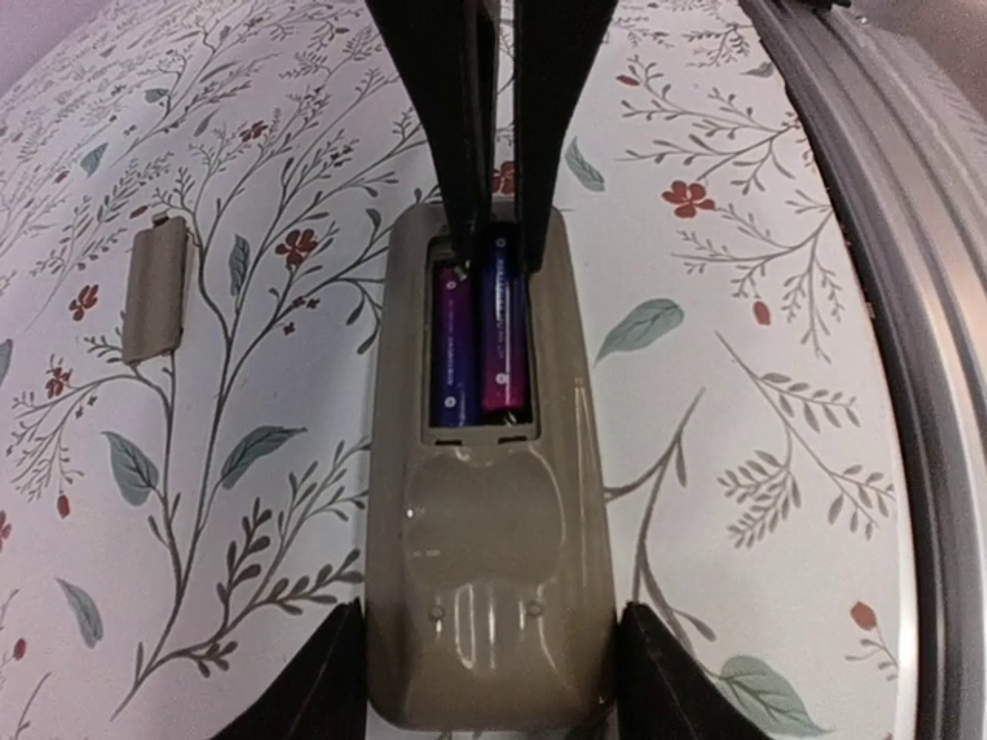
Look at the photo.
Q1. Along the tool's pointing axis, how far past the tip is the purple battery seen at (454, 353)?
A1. 4.0 centimetres.

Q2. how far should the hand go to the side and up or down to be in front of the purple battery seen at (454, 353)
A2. Left: 0.8 centimetres, up: 4.0 centimetres.

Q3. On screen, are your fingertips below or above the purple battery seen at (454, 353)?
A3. Below.

